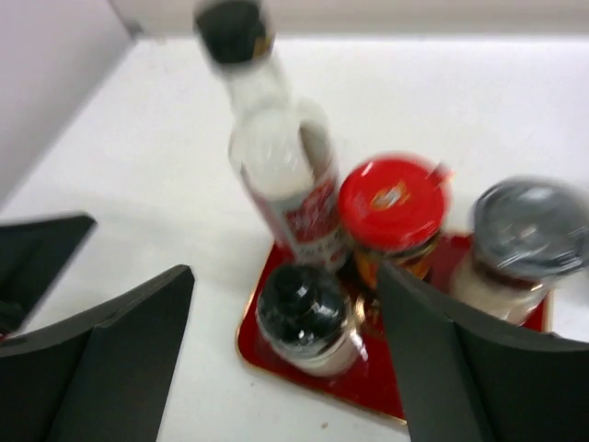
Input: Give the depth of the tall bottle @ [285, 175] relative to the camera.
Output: about 20.9 centimetres
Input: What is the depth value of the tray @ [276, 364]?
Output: about 31.3 centimetres
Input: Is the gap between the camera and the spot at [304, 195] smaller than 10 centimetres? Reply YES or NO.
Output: NO
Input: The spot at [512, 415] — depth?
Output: about 6.0 centimetres
